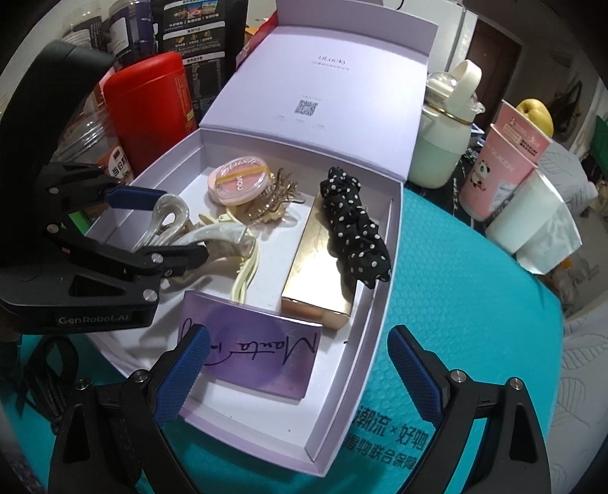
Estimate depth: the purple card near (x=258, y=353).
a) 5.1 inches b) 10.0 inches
a
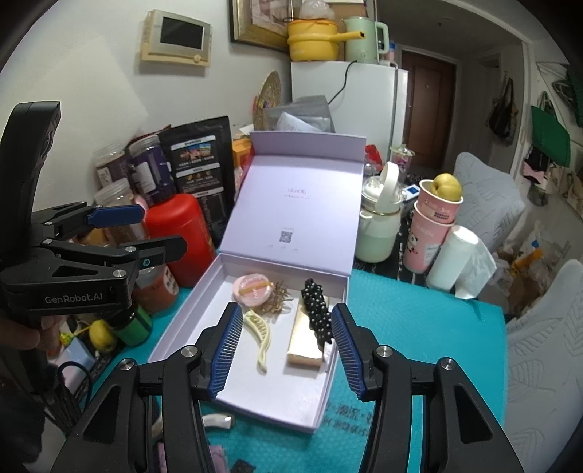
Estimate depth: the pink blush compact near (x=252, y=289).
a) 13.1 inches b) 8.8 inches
a
